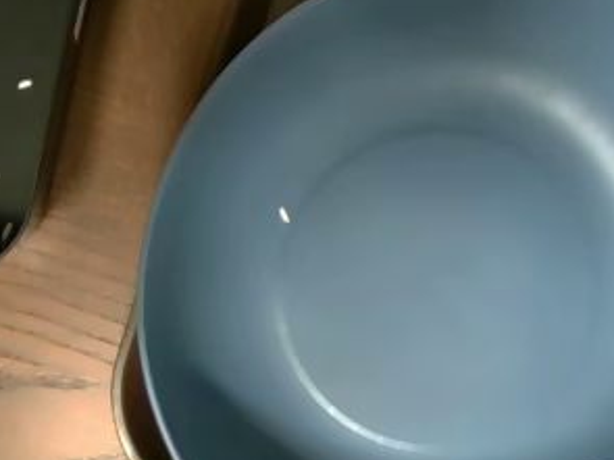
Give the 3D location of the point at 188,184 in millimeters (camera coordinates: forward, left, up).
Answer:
(197, 35, 13)

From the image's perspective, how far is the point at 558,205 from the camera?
0.250 meters

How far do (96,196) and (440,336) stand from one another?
0.132m

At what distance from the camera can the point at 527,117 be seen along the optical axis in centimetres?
24.5

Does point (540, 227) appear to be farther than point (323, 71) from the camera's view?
Yes

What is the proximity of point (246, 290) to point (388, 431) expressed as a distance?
7.3 cm

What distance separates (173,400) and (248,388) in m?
0.039

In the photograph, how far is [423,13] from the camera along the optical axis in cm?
22.1

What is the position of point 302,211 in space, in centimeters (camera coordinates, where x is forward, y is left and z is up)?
(23.9, 0.2, 0.6)

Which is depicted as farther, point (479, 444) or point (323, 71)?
point (479, 444)

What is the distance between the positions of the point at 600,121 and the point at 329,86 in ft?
0.305

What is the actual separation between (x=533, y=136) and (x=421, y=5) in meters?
0.065

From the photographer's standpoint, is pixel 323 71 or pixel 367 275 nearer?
pixel 323 71

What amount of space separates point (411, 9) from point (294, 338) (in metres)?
0.115

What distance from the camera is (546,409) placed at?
0.248 metres

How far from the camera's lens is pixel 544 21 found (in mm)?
222

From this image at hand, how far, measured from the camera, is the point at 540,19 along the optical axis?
222mm

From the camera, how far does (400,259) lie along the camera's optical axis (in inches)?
9.60

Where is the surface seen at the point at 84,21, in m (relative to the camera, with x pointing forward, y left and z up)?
(0.234, 0.078, 0.073)

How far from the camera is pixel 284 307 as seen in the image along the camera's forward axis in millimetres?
239

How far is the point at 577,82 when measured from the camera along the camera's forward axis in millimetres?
234
